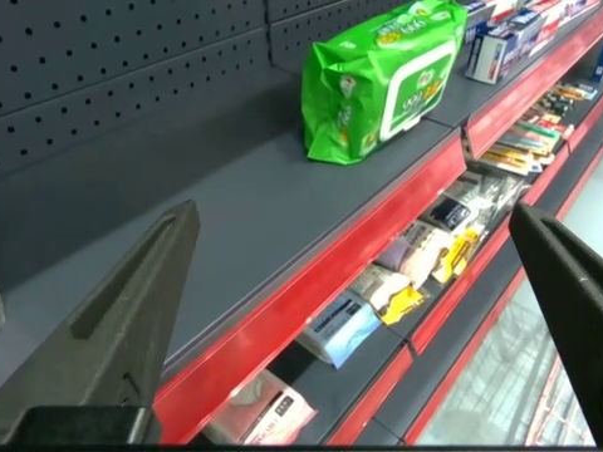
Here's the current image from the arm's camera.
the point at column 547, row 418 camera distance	107.0cm
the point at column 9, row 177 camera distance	42.4cm
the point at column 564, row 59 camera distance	63.4cm
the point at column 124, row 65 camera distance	48.1cm
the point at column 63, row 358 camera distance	8.2cm
